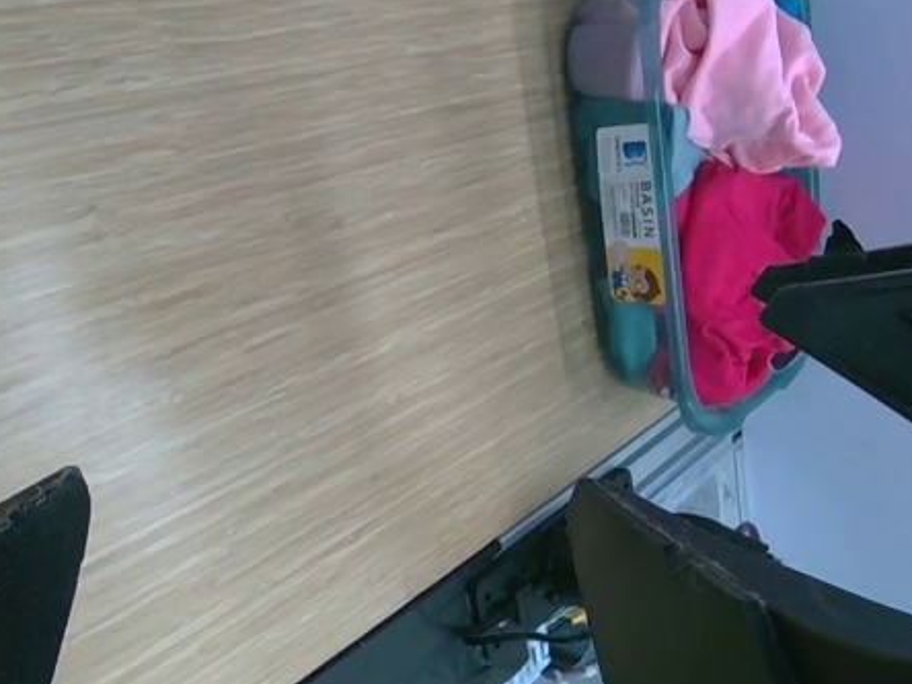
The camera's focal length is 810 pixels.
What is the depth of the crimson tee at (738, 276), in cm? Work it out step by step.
Actual span ≈ 17.9 cm
Edges: (712, 406), (759, 174)
Span in the image = sqrt((759 - 712)^2 + (406 - 174)^2) = 237 px
Depth = focal length * actual span / span in the image = 810 * 17.9 / 237 = 61.2 cm
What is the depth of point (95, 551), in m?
0.381
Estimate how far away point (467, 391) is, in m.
0.540
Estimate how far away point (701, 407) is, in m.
0.581
